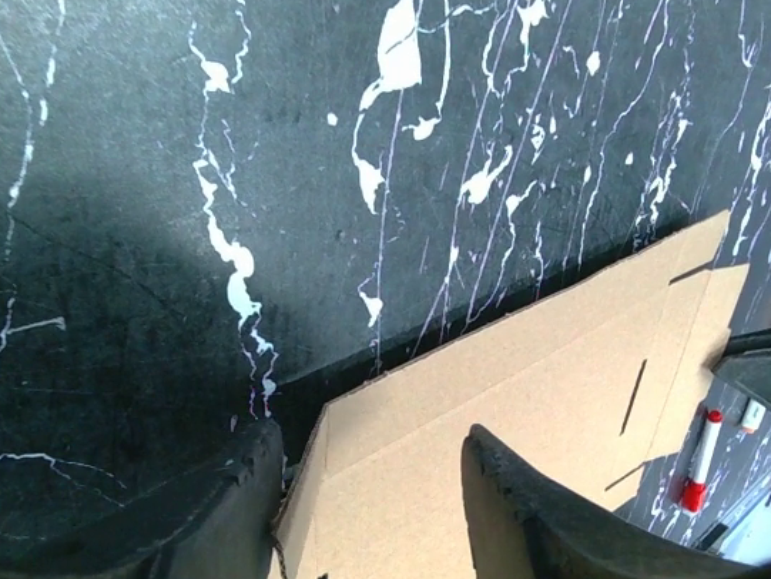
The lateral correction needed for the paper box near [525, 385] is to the right.
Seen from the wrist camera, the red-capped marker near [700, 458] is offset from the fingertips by 0.25 m right.
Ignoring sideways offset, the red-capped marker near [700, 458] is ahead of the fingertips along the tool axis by 0.15 m.
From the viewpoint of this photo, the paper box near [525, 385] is 0.23 m away.
